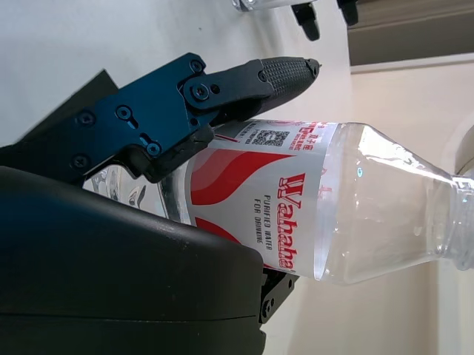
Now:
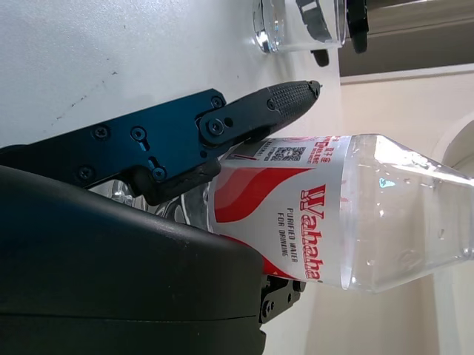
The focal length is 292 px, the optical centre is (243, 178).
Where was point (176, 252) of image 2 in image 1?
on the gripper
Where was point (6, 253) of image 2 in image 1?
on the gripper
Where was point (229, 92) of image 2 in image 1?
[187, 43]
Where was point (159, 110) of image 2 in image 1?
on the gripper
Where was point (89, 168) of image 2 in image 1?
on the gripper
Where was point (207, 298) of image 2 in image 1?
on the gripper
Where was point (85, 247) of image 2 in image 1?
on the gripper
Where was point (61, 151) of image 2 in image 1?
on the gripper
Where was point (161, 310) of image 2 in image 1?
on the gripper
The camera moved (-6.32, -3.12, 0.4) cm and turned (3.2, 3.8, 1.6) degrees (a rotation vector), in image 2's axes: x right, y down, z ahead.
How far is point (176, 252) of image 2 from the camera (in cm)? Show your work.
Match in image 1: it moves with the camera, so can't triangulate
Depth ≈ 6.5 cm
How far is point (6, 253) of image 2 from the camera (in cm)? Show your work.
Match in image 1: it moves with the camera, so can't triangulate
Depth ≈ 4.5 cm
